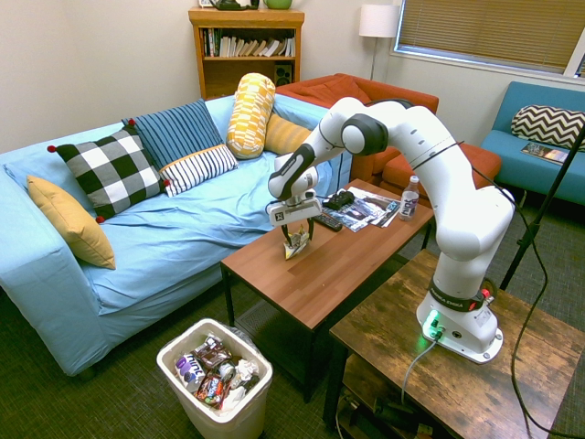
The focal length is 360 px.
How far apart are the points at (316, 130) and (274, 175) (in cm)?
21.5
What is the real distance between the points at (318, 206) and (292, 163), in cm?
30.8
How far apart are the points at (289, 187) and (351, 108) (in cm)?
32.4
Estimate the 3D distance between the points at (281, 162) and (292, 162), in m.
0.18
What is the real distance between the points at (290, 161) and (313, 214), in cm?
32.5
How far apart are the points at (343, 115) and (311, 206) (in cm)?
47.4
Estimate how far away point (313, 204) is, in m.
1.35
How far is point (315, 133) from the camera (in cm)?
103.4
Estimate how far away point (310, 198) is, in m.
1.33
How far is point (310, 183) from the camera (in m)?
1.21
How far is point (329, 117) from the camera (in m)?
0.98
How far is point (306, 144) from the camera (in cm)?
104.1
